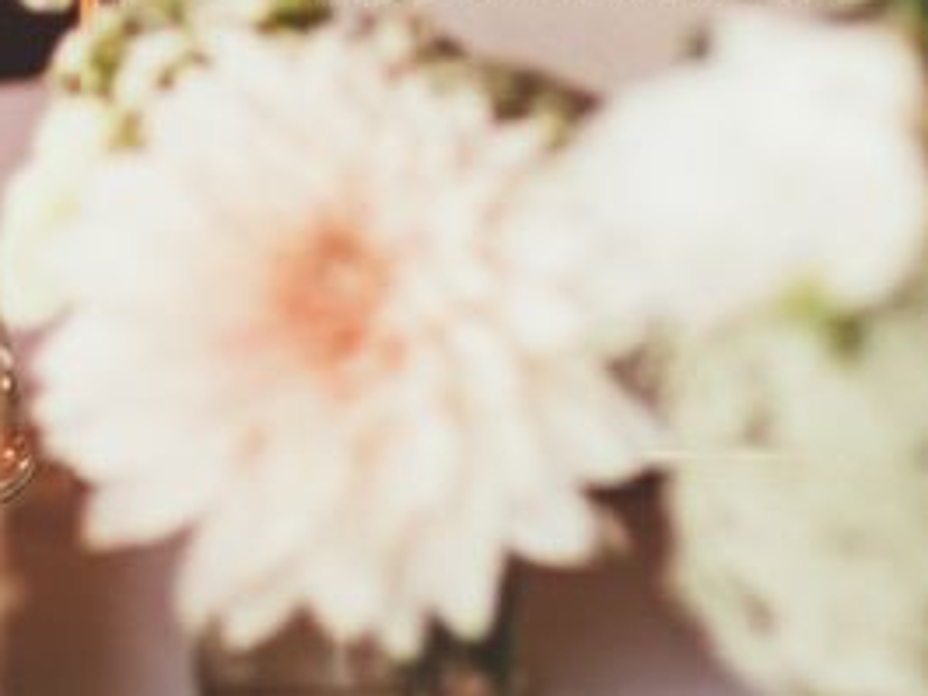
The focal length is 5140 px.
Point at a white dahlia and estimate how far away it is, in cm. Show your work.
Pixel: (327, 348)
Edges: (180, 82), (481, 627)
Size in pixels = √((481 − 180)² + (627 − 82)²) = 623 px
Actual size ≈ 11.3 cm
Depth = focal length × actual size / size in pixels = 5140 × 11.3 / 623 = 93.2 cm
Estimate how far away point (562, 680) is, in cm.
103.9
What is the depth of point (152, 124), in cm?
95.3
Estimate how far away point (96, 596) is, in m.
1.081
